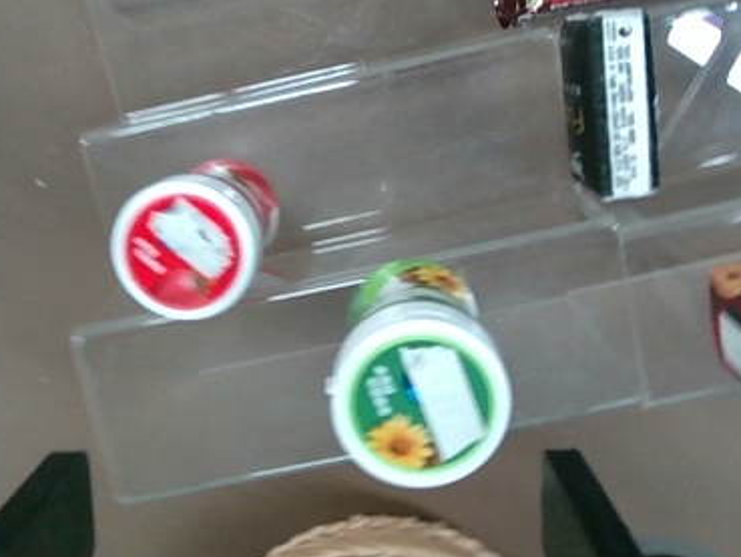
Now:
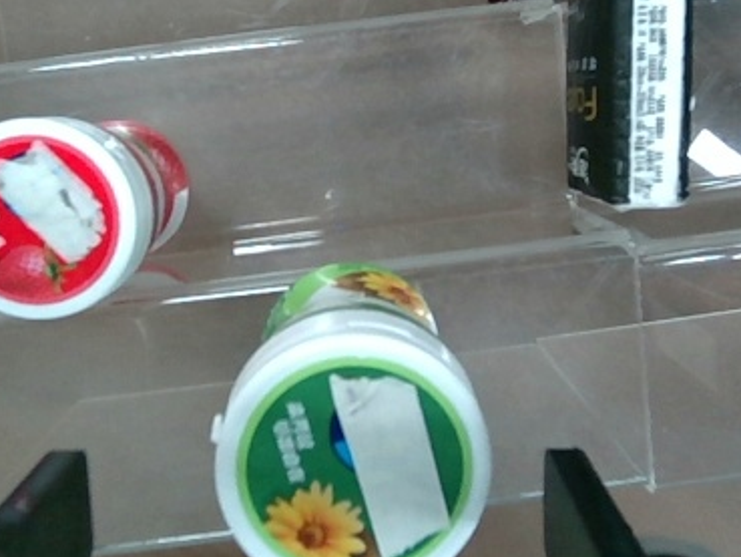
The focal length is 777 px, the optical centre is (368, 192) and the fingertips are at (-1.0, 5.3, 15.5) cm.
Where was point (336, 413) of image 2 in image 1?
[405, 371]
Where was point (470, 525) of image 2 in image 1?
[499, 435]
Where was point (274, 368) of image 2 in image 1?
[363, 346]
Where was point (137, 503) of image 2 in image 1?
[269, 442]
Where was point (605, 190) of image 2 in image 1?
[595, 185]
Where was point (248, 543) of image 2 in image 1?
[358, 456]
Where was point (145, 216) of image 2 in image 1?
[258, 240]
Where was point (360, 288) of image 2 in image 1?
[415, 280]
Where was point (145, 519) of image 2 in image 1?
[275, 453]
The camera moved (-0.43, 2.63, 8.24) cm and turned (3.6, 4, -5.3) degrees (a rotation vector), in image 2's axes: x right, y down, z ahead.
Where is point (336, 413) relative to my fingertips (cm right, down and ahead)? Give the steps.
Match in image 1: (405, 371)
Lens distortion: small
With the camera's turn undone = (405, 371) rotated by (-3.6, -4, 5.3) degrees = (332, 423)
Disparity in y = 423 - 413 = 10 px
Pixels from centre = 423 - 192 = 231 px
Depth = (focal length * move down - pixels from centre * move ahead) / disparity = (777 * 2.63 - 231 * 8.24) / 10 = (2043.51 - 1903.44) / 10 = 140.07 / 10 = 14.0 cm
Right of the camera = (x - centre x) * depth / focal length = (336 - 368) * 14.0 / 777 = -0.6 cm
Down from the camera = (y - centre y) * depth / focal length = (413 - 192) * 14.0 / 777 = 4.0 cm
From the fingertips = (right, down, depth) - fingertips = (-0.6, 4.0, 14.0) - (-1.0, 5.3, 15.5) = (0.4, -1.3, -1.5) cm
Would the fingertips close on that exact spot? maybe
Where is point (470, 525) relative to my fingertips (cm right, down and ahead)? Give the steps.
Match in image 1: (499, 435)
Lens distortion: small
With the camera's turn undone = (499, 435) rotated by (-3.6, -4, 5.3) degrees = (421, 496)
Disparity in x = 421 - 470 = -49 px
Pixels from centre = 421 - 368 = 53 px
Depth = (focal length * move right - pixels from centre * move ahead) / disparity = (777 * (-0.43) - 53 * 8.24) / (-49) = (-334.11 - 436.72) / (-49) = -770.83 / (-49) = 15.7 cm
Right of the camera = (x - centre x) * depth / focal length = (470 - 368) * 15.7 / 777 = 2.1 cm
Down from the camera = (y - centre y) * depth / focal length = (525 - 192) * 15.7 / 777 = 6.7 cm
From the fingertips = (right, down, depth) - fingertips = (2.1, 6.7, 15.7) - (-1.0, 5.3, 15.5) = (3.1, 1.4, 0.2) cm
Would the fingertips close on that exact spot? maybe
